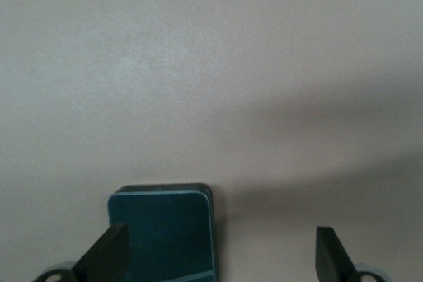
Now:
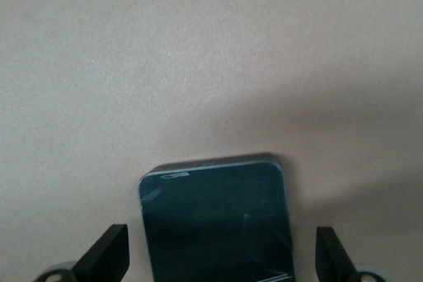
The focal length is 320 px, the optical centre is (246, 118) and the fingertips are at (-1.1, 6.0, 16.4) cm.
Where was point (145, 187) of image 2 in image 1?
[113, 204]
